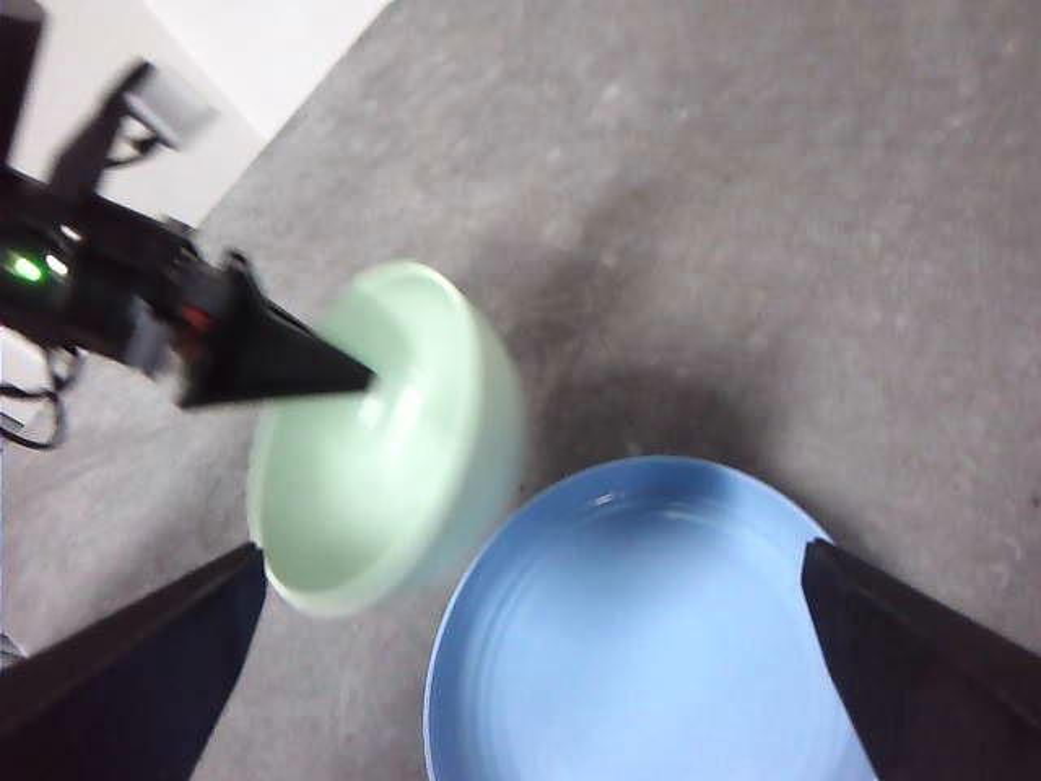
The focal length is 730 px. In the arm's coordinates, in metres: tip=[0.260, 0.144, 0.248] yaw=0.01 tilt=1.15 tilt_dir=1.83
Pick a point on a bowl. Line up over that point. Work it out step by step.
Bowl: at (381, 449)
Going straight down, the gripper lands: below the picture
Offset right in the picture ≈ -0.156 m
Offset up in the picture ≈ 0.161 m
Picture right, in the arm's axes = (cos(yaw), sin(yaw)) = (cos(0.01), sin(0.01)) = (1.000, 0.010)
Picture up, in the arm's axes = (-sin(yaw), cos(yaw)) = (-0.010, 1.000)
Move = offset right × picture right + offset up × picture up = -0.156 × (1.000, 0.010) + 0.161 × (-0.010, 1.000) = (-0.158, 0.159) m
New position = tip + move = (0.260, 0.144) + (-0.158, 0.159) = (0.102, 0.303) m
Length of the move = √((-0.158)² + 0.159²) = 0.224 m
Lined up to begin with (within 0.02 m)? 0.224 ≥ 0.02, so no
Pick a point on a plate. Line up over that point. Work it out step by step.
Plate: at (653, 637)
Going straight down, the gripper lands: below the picture
Offset right in the picture ≈ -0.050 m
Offset up in the picture ≈ 0.075 m
Picture right, in the arm's axes = (cos(yaw), sin(yaw)) = (cos(0.01), sin(0.01)) = (1.000, 0.010)
Picture up, in the arm's axes = (-sin(yaw), cos(yaw)) = (-0.010, 1.000)
Move = offset right × picture right + offset up × picture up = -0.050 × (1.000, 0.010) + 0.075 × (-0.010, 1.000) = (-0.051, 0.074) m
New position = tip + move = (0.260, 0.144) + (-0.051, 0.074) = (0.209, 0.218) m
Length of the move = √((-0.051)² + 0.074²) = 0.090 m
Lined up to begin with (within 0.02 m)? 0.090 ≥ 0.02, so no
